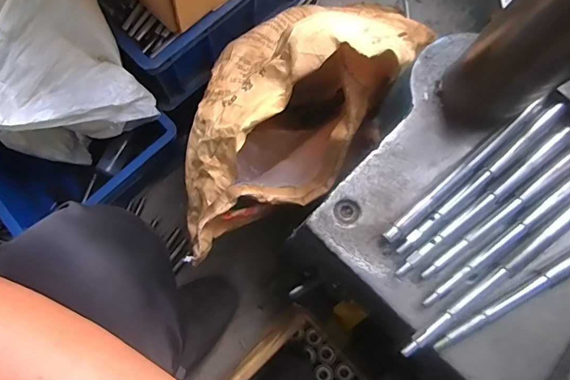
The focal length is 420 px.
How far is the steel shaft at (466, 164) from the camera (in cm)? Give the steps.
Endpoints: (385, 242), (543, 99)
Real size ~ 17.5 cm
Size in pixels = sqrt((543 - 385)**2 + (242 - 99)**2) = 213 px
Distance from the camera = focal length * real size / size in pixels = 420 * 17.5 / 213 = 34.5 cm
